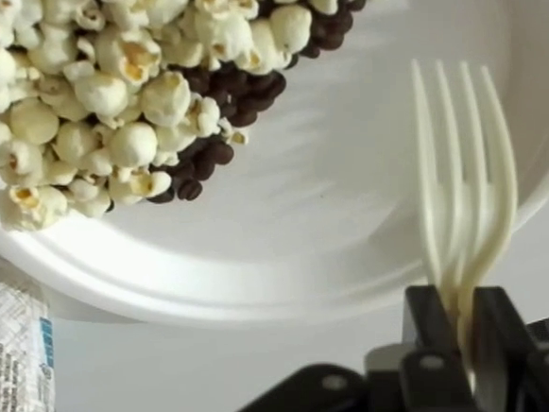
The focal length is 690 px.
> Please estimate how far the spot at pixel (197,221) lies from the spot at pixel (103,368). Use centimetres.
12 centimetres.
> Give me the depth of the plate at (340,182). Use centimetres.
27 centimetres.
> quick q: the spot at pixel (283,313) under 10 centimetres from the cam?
No.
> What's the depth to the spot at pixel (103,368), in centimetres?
36 centimetres.
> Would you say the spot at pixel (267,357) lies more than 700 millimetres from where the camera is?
No.
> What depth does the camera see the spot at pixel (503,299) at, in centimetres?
15 centimetres.
